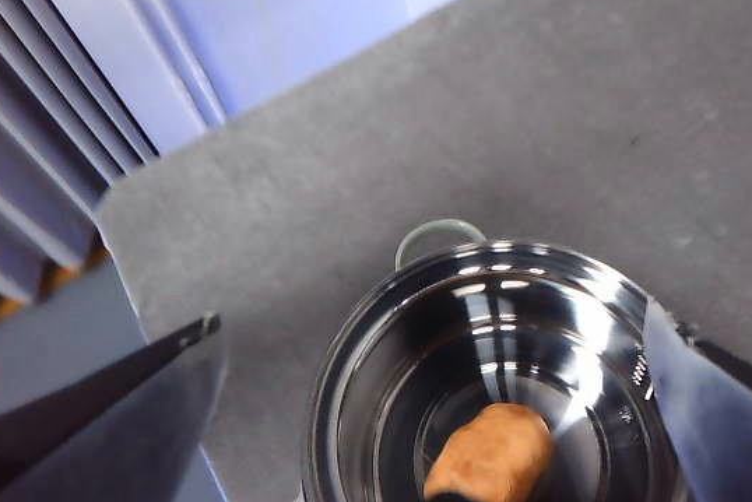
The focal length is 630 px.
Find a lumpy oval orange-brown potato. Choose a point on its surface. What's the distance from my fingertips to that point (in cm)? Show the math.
Where the fingertips would meet: at (438, 330), depth ≈ 13.4 cm
Lumpy oval orange-brown potato: at (491, 462), depth ≈ 37.9 cm
Forward = object depth − fingertip depth = 37.9 − 13.4 = 24.5 cm
Right of the fingertips ≈ 3.1 cm
Down from the fingertips ≈ 12.6 cm
Total distance = √(forward² + right² + down²) = √(24.5² + 3.1² + 12.6²) = 27.7 cm
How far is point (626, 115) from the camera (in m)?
0.666
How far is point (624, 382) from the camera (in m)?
0.428
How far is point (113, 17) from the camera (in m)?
1.259
